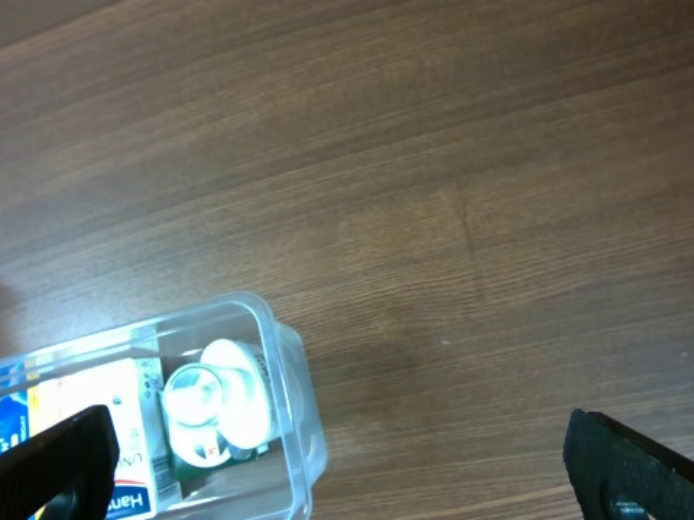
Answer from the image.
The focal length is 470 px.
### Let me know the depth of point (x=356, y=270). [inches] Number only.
13.9

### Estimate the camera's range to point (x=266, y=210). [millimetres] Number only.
379

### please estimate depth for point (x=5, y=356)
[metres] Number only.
0.399

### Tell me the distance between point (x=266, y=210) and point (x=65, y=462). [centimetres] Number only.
31.1

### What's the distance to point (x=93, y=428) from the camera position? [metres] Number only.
0.086

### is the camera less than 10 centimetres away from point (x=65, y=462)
yep

